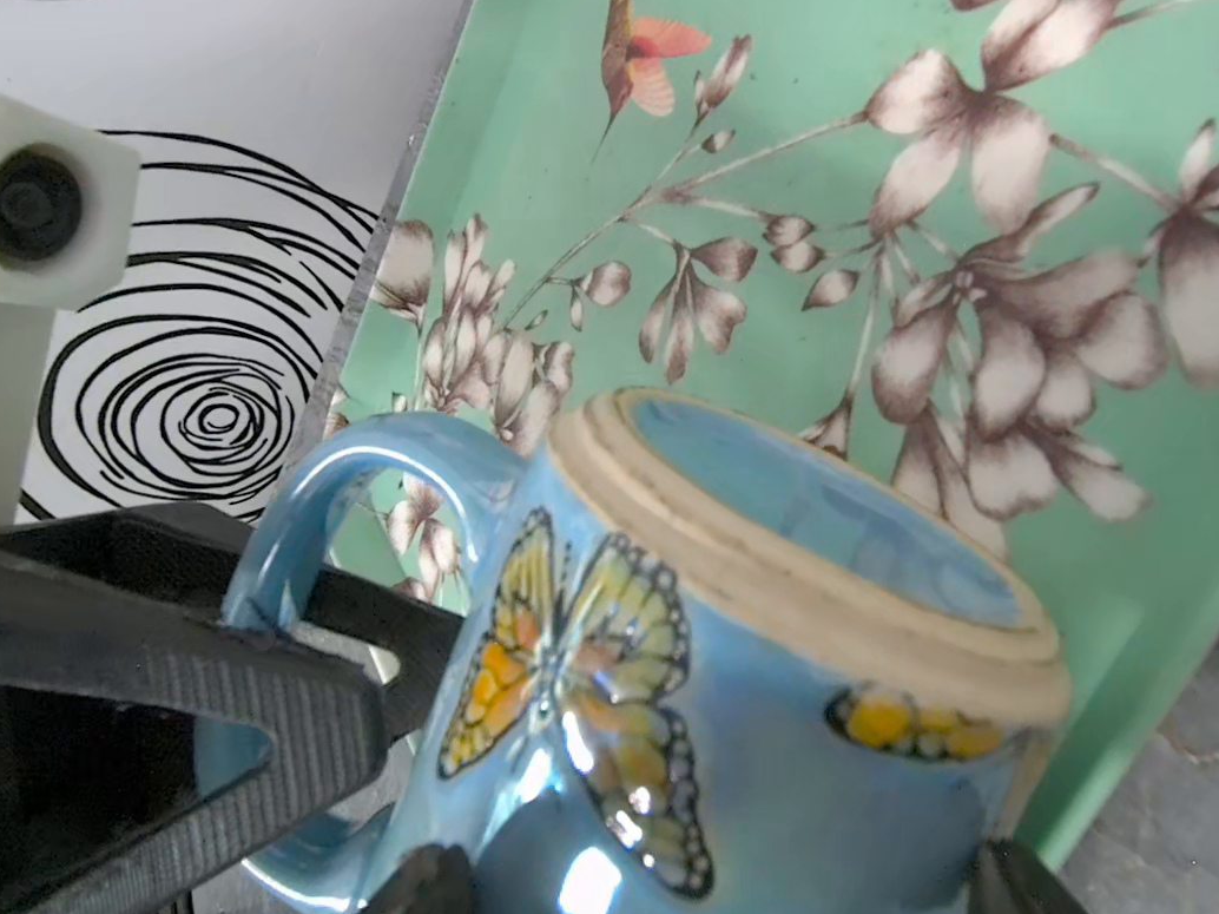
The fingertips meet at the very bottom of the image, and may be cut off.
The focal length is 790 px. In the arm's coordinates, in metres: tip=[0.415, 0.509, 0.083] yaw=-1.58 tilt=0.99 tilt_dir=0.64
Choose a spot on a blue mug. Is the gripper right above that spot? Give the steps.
Blue mug: pixel (719, 771)
Spot straight below the gripper: (714, 882)
Gap right in the image ≈ 0.004 m
Gap up in the image ≈ 0.012 m
Image right, in the arm's axes = (cos(yaw), sin(yaw)) = (cos(-1.58), sin(-1.58)) = (-0.009, -1.000)
Image up, in the arm's axes = (-sin(yaw), cos(yaw)) = (1.000, -0.009)
Move = gap right × image right + gap up × image up = 0.004 × (-0.009, -1.000) + 0.012 × (1.000, -0.009) = (0.012, -0.004) m
Goal = tip + move = (0.415, 0.509) + (0.012, -0.004) = (0.427, 0.505) m
Length of the move = √(0.012² + (-0.004)²) = 0.013 m
Lined up (within 0.02 m)? 0.013 < 0.02, so yes
